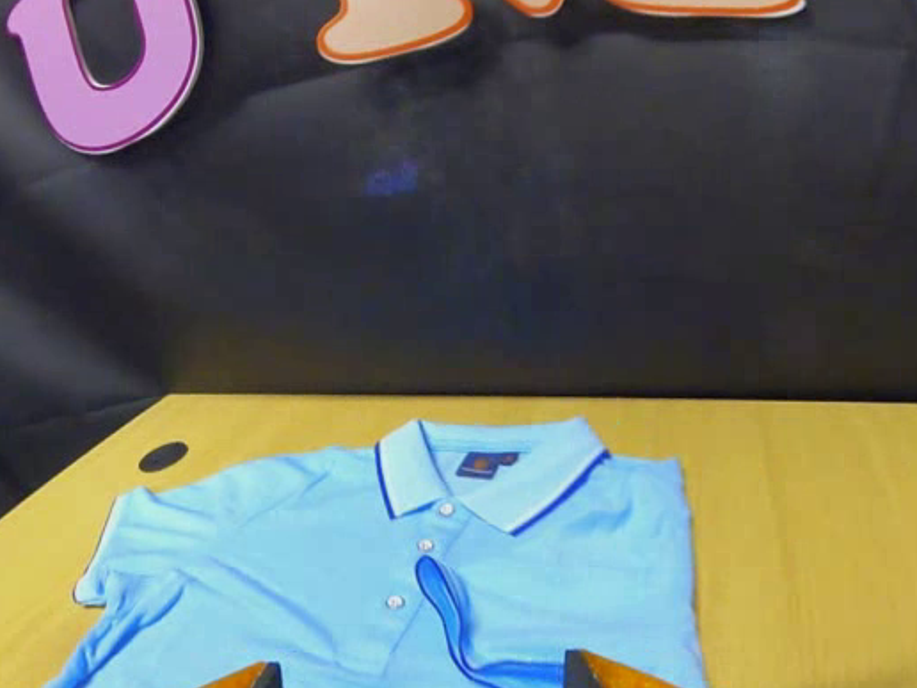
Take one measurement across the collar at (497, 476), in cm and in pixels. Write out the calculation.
Actual size ≈ 14.2 cm
Edge pixels: (379, 478), (585, 476)
Apparent size = √((585 − 379)² + (478 − 476)²) = 206 px
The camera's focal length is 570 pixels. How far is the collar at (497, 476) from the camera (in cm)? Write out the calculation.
Distance = focal length × actual size ÷ apparent size = 570 × 14.2 ÷ 206 = 39.3 cm
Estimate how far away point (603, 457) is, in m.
0.369
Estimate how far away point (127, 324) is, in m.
0.563
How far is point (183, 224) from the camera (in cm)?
46.5
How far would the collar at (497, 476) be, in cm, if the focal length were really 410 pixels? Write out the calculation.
Distance = focal length × actual size ÷ apparent size = 410 × 14.2 ÷ 206 = 28.3 cm
